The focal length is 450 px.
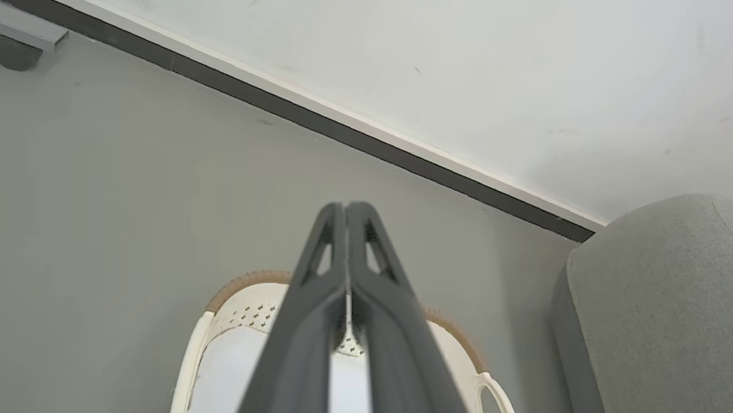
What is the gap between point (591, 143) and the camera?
32.31 inches

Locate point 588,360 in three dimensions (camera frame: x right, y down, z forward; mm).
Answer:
(301, 209, 630)

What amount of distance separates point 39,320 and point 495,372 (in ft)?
1.96

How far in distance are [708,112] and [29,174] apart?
1036mm

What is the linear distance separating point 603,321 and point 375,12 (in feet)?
1.80

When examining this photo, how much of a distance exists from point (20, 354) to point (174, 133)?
37.2 cm

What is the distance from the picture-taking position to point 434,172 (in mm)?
889

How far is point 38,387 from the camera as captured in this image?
1.366 feet

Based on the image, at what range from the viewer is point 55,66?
25.58 inches

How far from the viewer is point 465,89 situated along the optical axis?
0.76 m

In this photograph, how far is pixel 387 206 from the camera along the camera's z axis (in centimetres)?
80.5

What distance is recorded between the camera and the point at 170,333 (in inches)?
19.87

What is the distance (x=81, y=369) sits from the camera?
0.44m

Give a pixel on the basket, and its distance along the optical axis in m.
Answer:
[226,307], 0.404 m

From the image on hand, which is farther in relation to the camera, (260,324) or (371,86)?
(371,86)

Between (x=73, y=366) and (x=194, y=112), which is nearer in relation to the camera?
(x=73, y=366)

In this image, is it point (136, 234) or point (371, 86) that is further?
point (371, 86)

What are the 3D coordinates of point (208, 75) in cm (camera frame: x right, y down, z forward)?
(-27.9, -23.2, 76.0)
